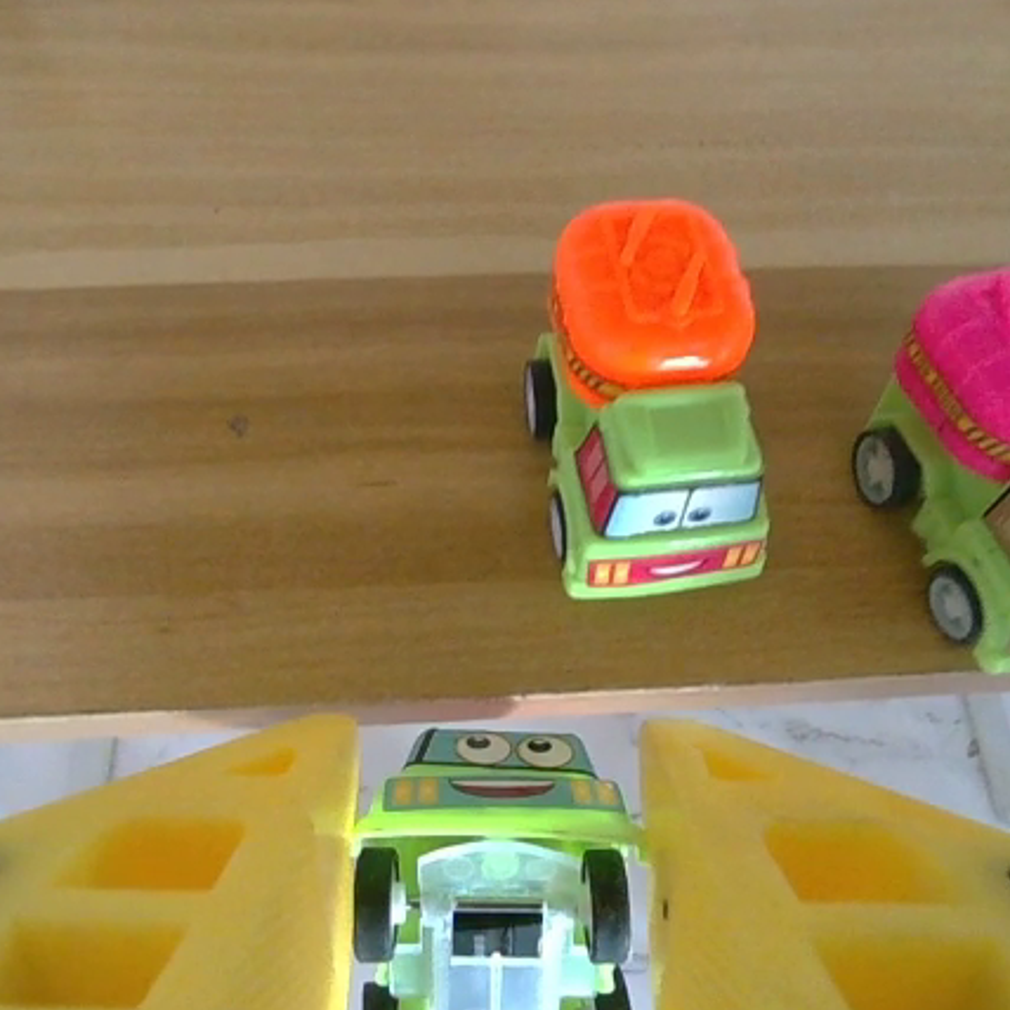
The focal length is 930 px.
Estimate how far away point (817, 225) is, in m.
0.18
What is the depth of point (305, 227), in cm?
17.4
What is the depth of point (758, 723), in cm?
29.2
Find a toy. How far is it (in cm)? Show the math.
Location: (633, 399)
Opposite edges: (628, 201), (656, 594)
Span in the image = √((656 − 628)² + (594 − 201)²) = 394 px
Actual span ≈ 5.5 cm
Depth = focal length × actual span ÷ span in the image = 930 × 5.5 ÷ 394 = 13.0 cm
